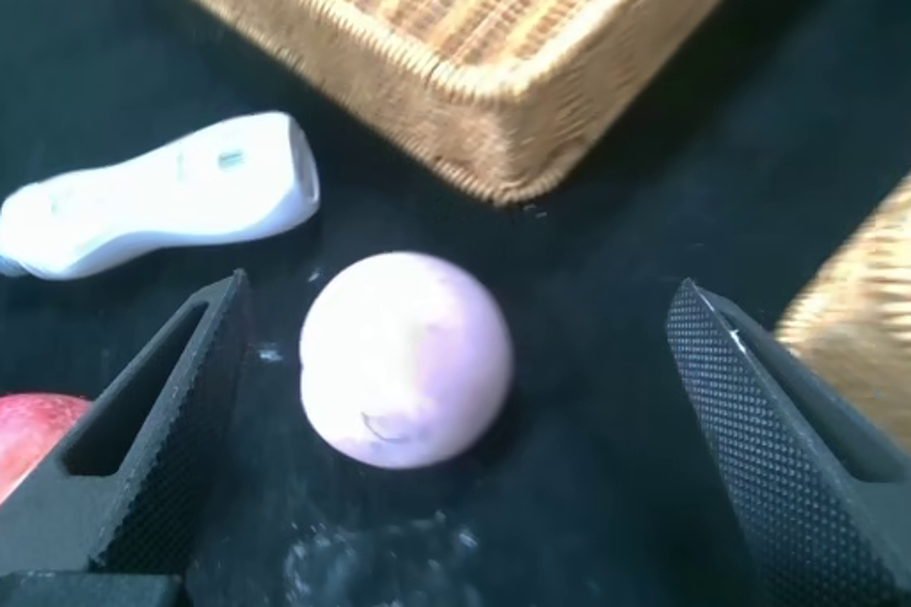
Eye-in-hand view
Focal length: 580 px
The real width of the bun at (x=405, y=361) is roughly 6.4cm.
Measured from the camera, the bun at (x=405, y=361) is 15.6cm away.
